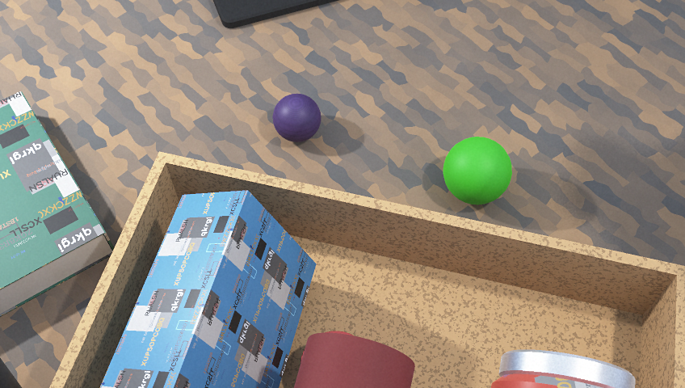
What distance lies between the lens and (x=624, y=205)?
2.145 ft

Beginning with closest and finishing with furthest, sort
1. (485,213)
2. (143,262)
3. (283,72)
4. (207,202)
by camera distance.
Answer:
(207,202), (143,262), (485,213), (283,72)

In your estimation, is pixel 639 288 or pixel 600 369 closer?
pixel 600 369

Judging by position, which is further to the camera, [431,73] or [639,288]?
[431,73]

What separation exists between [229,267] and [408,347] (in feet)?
0.541

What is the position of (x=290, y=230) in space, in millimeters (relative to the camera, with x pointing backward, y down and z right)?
(-628, 30, -43)

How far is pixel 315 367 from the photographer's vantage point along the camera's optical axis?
44.8 cm

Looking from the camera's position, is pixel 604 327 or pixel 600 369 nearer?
pixel 600 369

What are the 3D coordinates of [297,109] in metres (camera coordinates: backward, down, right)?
(-0.655, -0.072, -0.038)

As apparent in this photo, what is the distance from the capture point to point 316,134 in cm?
69.2

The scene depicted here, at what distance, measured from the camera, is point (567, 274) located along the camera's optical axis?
0.574 meters

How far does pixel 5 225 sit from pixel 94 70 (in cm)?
19.6

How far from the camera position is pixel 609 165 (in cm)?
67.6

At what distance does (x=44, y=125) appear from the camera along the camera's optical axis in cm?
69.7

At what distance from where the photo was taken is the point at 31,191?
24.32 inches

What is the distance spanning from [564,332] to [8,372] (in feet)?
1.318

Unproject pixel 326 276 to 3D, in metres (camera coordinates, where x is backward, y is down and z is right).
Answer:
(-0.614, 0.067, -0.013)

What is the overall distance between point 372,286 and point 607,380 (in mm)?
219

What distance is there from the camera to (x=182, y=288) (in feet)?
1.617

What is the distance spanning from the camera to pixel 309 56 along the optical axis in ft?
2.434

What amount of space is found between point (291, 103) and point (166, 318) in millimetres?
243

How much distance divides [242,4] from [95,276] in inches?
12.24

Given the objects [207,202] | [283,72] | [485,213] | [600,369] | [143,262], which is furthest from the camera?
[283,72]
